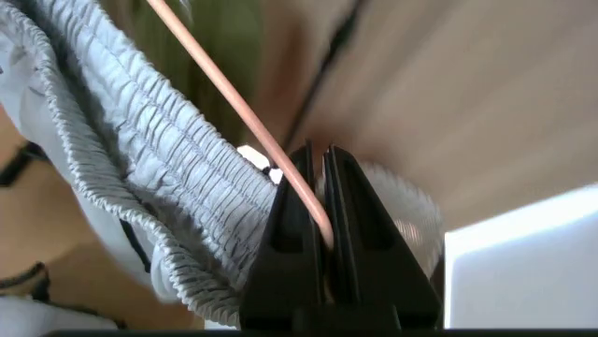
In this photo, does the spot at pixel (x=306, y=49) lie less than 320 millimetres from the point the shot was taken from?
no
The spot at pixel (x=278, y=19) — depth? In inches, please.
25.8 inches
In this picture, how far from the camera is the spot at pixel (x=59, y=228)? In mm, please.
908 millimetres
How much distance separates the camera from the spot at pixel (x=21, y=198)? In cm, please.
90.1 centimetres
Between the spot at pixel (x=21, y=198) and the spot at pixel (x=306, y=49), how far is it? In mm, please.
945 millimetres
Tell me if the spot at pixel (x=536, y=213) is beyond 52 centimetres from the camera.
yes
